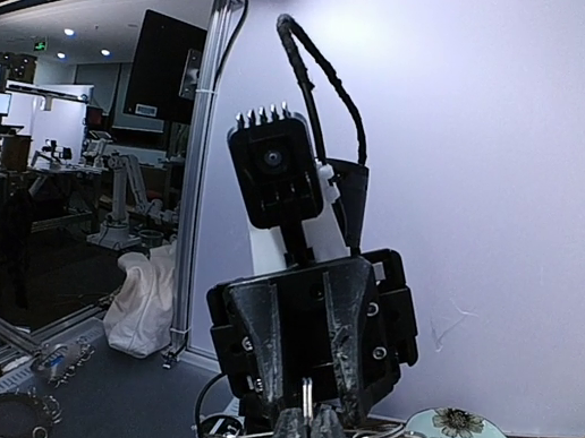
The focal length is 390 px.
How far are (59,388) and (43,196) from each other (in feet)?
11.87

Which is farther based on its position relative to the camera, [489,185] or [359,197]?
[489,185]

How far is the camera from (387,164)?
2.084ft

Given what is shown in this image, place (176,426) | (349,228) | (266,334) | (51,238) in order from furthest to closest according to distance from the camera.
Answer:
(51,238) → (176,426) → (349,228) → (266,334)

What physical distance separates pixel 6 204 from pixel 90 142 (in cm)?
225.4

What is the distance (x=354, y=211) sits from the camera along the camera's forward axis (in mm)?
257

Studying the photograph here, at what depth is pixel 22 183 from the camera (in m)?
2.74

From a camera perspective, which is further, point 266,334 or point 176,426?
point 176,426

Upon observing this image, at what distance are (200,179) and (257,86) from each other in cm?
20.3

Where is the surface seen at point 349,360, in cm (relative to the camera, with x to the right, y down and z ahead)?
(1.8, 4.5, 11.7)

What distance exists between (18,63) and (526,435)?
5.91 metres

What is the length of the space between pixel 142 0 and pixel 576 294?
4.16m

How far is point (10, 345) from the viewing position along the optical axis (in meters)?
0.60

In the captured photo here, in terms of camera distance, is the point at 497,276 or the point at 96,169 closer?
the point at 497,276

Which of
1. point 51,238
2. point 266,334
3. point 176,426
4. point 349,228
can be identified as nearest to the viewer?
point 266,334

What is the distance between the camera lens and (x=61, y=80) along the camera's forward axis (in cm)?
412.4

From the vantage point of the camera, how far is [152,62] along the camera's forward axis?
71.6 centimetres

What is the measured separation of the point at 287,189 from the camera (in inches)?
6.72

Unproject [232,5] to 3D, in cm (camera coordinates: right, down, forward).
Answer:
(-11.5, -40.4, 64.6)

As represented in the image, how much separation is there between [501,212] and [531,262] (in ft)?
0.36

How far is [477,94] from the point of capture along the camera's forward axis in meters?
0.58

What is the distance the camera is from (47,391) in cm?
51.3

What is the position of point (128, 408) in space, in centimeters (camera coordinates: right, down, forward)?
(-26.8, 30.7, 53.7)
